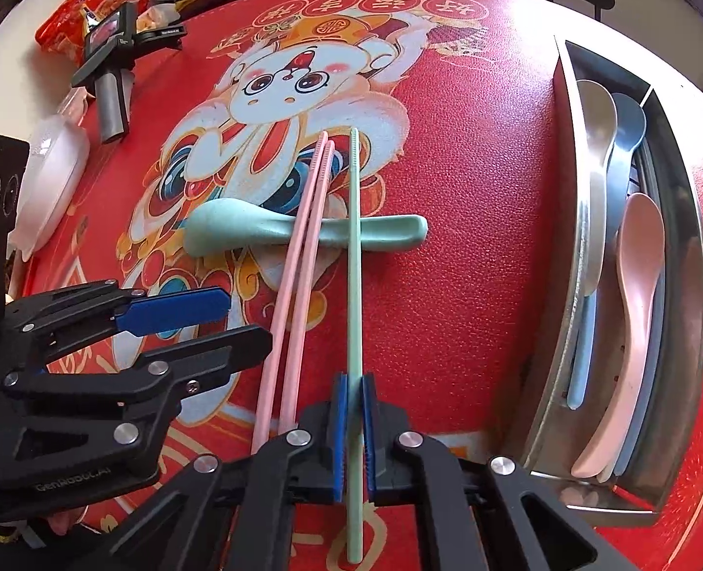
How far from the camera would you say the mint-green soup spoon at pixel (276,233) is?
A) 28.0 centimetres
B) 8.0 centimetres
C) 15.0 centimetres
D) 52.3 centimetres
C
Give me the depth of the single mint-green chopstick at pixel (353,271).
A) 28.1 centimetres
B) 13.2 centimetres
B
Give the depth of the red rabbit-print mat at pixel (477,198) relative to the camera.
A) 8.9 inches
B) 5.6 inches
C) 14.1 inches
B
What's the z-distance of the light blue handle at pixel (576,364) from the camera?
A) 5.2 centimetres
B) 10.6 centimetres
B
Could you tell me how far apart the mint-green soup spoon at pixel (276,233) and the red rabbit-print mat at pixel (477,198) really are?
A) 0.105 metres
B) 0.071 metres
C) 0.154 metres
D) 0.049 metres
A
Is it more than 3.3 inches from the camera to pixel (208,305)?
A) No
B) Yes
B
